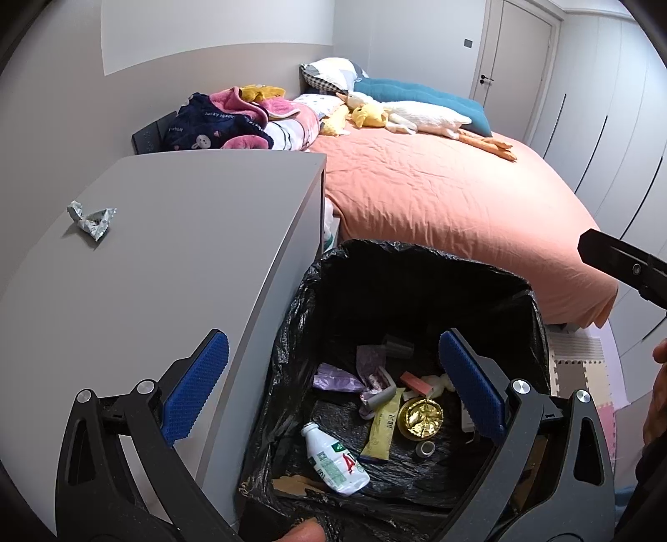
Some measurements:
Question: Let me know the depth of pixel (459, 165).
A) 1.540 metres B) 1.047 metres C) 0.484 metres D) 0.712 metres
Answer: B

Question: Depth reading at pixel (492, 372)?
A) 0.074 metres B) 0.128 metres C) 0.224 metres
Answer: A

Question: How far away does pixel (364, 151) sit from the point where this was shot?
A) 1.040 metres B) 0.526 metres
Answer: A

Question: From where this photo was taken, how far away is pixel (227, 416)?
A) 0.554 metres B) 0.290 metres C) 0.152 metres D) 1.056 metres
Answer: C

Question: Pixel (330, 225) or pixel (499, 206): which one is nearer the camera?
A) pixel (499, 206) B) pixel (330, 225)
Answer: B

